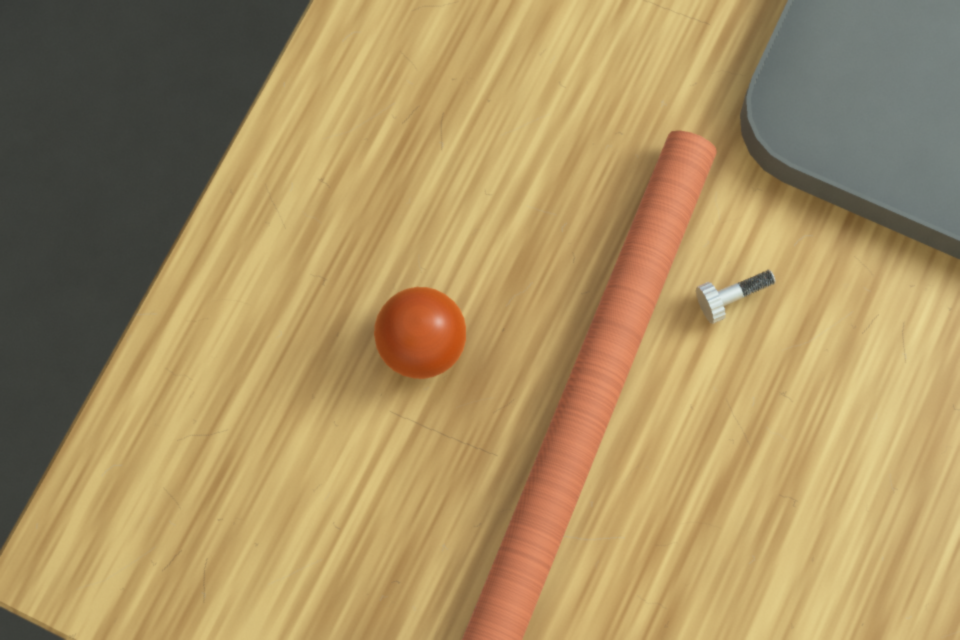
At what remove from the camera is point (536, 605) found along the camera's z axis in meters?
0.81

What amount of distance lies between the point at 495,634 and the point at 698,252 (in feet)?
0.69

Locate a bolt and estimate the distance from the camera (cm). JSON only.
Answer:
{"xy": [729, 294], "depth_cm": 83.6}

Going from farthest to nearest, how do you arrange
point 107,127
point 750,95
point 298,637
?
point 107,127
point 750,95
point 298,637

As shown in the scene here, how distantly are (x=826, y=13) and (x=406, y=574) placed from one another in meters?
0.35

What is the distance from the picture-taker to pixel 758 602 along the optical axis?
80.9 cm

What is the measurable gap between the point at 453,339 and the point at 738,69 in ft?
0.68

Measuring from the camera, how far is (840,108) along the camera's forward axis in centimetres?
87.4

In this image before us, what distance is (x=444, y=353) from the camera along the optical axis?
806mm

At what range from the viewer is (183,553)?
0.81 meters

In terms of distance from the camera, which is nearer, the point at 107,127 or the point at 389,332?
the point at 389,332

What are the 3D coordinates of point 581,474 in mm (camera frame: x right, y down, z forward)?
(46, 70, 804)

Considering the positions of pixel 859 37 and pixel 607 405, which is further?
pixel 859 37

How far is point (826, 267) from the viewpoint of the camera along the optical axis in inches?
33.63

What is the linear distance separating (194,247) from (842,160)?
318mm

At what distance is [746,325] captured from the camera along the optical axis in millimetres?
846

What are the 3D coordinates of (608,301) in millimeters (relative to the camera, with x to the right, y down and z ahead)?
(60, -9, 825)

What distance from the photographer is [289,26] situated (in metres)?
1.80
